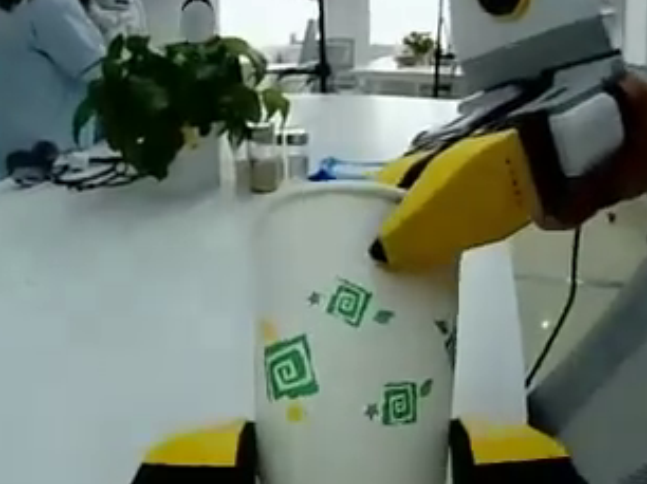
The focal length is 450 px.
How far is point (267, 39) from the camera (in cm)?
552.2
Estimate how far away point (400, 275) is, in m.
0.117
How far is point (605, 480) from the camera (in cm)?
25.4
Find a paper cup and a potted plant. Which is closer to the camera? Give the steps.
Paper cup: pixel (358, 334), depth ≈ 10.9 cm
Potted plant: pixel (159, 102), depth ≈ 65.0 cm
Compare the depths: 10.9 < 65.0
Answer: paper cup
